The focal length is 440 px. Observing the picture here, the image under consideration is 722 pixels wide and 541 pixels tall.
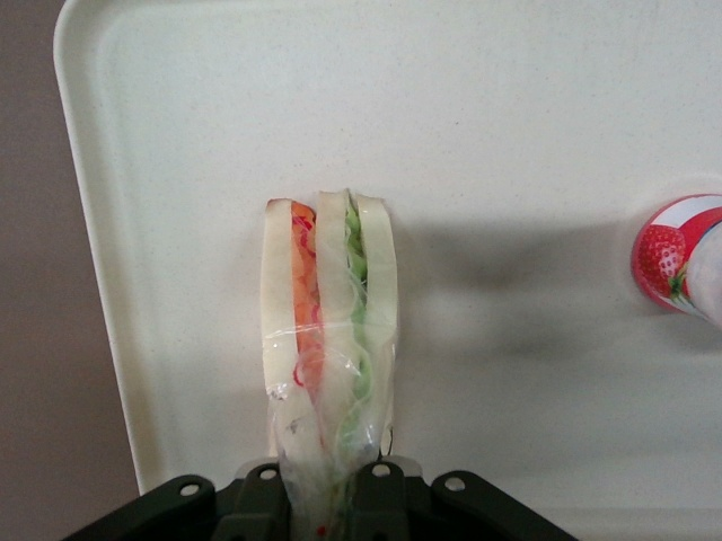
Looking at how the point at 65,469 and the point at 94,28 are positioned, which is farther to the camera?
the point at 65,469

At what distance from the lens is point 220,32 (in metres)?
0.17

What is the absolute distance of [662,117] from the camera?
0.17 m

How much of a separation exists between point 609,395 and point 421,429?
0.09 metres

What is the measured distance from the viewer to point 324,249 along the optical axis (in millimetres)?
140

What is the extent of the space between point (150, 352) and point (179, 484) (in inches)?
4.58

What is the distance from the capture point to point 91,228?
190 mm

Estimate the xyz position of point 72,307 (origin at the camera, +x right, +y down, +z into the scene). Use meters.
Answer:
(-0.136, 0.014, 0.203)

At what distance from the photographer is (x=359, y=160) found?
0.582ft

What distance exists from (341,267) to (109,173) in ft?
0.39

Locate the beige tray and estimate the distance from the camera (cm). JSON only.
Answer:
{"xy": [519, 102], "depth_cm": 16.9}

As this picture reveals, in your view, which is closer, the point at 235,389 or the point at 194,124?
the point at 194,124

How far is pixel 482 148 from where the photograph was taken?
0.17 m

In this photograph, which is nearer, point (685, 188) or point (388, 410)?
point (388, 410)

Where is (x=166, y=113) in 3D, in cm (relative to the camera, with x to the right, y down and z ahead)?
(-8.0, -6.6, 17.7)

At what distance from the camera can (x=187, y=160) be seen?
0.18 metres

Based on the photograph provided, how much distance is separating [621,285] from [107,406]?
248 millimetres

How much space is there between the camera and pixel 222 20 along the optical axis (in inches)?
6.56

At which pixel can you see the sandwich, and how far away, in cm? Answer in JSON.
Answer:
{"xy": [326, 326], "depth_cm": 12.9}
